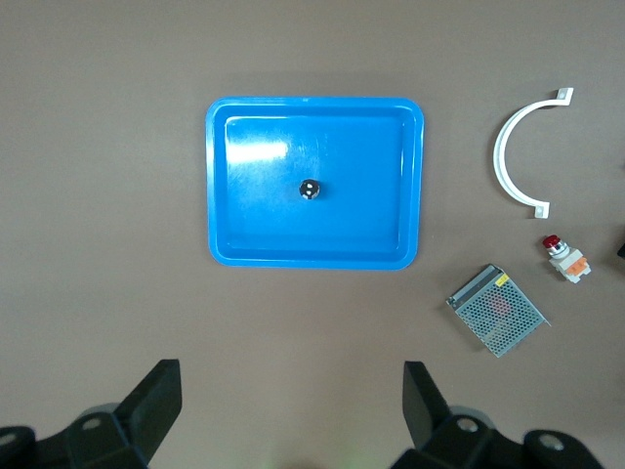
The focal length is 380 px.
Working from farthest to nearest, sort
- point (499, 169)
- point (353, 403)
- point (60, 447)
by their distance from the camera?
point (353, 403)
point (499, 169)
point (60, 447)

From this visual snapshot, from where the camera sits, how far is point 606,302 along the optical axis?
630mm

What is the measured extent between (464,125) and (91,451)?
0.624 meters

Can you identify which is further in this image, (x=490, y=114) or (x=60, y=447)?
(x=490, y=114)

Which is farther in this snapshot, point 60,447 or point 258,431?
point 258,431

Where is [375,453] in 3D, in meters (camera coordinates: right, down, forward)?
(0.110, 0.395, 0.691)

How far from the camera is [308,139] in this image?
0.606 metres

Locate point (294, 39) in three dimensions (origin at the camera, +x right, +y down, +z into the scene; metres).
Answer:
(-0.033, -0.308, 0.583)

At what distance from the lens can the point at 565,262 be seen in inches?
23.38

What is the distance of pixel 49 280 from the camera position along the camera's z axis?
66.0cm

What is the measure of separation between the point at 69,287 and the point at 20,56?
1.261ft

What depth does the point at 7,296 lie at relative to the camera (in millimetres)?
668

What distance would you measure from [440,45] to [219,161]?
0.389 metres

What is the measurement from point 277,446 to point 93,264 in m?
0.465

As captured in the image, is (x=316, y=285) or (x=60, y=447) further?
(x=316, y=285)

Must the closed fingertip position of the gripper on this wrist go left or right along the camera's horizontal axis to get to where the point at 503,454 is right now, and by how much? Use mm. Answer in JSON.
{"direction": "right", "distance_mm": 60}

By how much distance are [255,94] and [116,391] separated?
0.584 metres

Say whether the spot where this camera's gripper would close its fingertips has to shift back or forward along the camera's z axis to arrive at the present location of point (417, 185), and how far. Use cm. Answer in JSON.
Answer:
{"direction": "forward", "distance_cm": 42.0}

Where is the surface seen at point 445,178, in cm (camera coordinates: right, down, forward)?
(21.0, -9.7, 60.8)

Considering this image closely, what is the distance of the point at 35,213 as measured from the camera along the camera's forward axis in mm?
641

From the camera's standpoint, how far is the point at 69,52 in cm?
59.8

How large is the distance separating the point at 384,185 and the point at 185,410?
21.27 inches

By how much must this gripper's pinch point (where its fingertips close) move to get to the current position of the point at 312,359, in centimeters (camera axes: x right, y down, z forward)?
(0.6, 14.9, 50.2)

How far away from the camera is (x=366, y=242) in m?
0.629

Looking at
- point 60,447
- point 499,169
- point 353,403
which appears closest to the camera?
point 60,447

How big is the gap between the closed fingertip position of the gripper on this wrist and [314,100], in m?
0.488

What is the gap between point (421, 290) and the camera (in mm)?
639
